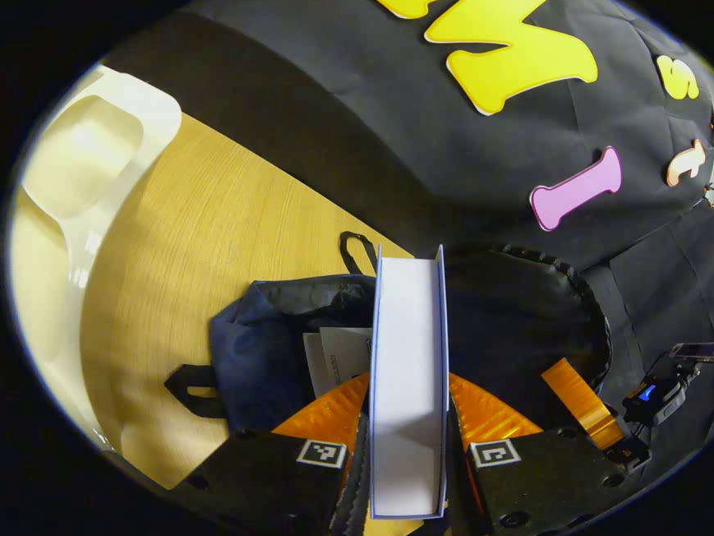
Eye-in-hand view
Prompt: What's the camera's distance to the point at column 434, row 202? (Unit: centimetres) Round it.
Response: approximately 53 centimetres

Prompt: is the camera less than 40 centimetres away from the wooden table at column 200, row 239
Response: yes

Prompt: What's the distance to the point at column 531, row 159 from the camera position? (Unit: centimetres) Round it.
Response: approximately 39 centimetres

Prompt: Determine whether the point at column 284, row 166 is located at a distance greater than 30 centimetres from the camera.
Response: yes

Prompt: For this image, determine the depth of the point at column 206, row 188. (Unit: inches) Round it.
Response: approximately 11 inches

